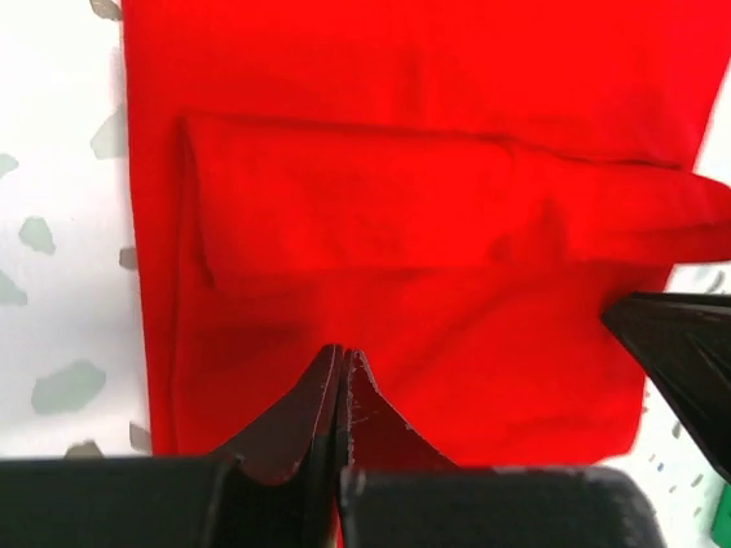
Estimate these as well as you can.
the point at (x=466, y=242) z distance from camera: 168 millimetres
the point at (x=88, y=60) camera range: 121 millimetres
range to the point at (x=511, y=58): 171 millimetres
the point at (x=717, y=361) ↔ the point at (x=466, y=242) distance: 109 millimetres
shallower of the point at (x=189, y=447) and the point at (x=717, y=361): The point at (x=189, y=447)
